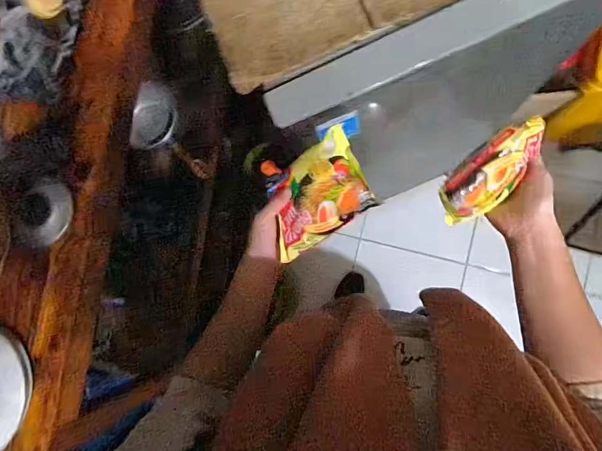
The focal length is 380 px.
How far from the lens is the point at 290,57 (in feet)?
1.567

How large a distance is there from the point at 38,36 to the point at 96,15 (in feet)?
0.355

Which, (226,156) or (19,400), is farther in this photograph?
(226,156)

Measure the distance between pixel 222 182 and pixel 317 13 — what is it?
72.9cm

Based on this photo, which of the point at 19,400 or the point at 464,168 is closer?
the point at 464,168

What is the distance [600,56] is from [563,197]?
0.600 metres

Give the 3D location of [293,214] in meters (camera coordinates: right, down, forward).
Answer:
(-0.008, -0.013, 0.447)

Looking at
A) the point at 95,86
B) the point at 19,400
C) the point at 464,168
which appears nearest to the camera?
the point at 464,168

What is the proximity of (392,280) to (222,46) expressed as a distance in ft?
3.986

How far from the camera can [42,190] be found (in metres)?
0.657

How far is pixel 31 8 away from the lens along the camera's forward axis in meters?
0.593

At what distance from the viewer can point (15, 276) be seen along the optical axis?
643 millimetres

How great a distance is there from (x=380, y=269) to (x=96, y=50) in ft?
3.905

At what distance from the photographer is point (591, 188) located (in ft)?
4.491

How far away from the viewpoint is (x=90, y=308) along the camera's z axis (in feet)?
2.220

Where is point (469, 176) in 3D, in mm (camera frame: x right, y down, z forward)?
(170, -50, 380)

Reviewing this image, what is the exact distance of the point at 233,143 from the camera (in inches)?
45.36

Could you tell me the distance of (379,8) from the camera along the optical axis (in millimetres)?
464

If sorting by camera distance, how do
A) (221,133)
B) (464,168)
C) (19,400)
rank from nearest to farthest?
1. (464,168)
2. (19,400)
3. (221,133)

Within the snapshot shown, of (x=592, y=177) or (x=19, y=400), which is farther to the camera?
(x=592, y=177)

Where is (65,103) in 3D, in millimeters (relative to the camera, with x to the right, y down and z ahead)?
(-407, -211, 651)

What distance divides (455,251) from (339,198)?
43.89 inches

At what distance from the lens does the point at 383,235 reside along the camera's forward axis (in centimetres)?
148.6
